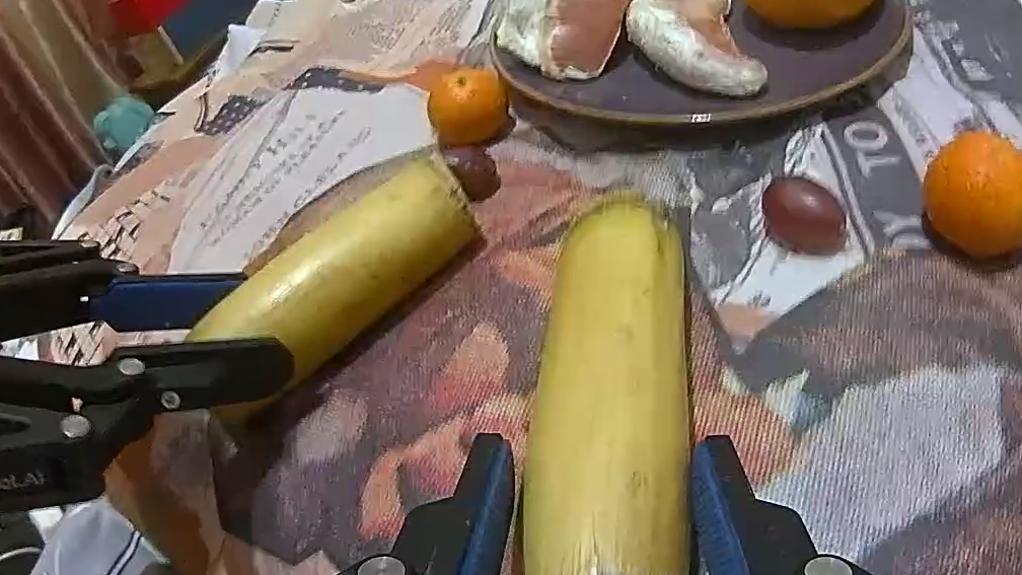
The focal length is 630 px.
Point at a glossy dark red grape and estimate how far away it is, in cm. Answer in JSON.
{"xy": [804, 214], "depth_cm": 17.1}
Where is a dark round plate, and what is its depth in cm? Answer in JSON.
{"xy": [815, 68], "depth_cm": 22.9}
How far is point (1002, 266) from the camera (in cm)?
15.9
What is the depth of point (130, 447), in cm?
18.8
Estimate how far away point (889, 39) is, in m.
0.219
